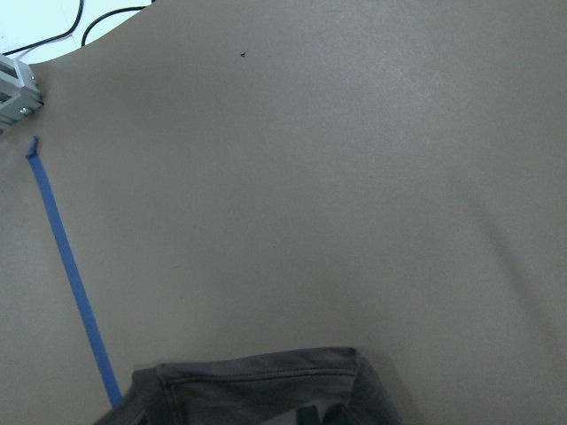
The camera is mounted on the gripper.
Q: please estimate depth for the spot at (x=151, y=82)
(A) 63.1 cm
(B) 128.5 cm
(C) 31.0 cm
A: C
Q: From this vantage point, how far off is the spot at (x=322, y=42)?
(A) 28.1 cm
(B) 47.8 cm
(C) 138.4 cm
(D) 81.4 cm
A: A
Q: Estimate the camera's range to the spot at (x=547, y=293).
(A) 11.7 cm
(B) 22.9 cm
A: B
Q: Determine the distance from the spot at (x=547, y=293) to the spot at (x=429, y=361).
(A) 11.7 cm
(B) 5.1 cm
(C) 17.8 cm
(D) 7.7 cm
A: D
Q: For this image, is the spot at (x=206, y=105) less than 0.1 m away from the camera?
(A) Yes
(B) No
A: B
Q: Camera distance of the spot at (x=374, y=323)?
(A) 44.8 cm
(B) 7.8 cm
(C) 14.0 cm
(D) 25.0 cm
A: D
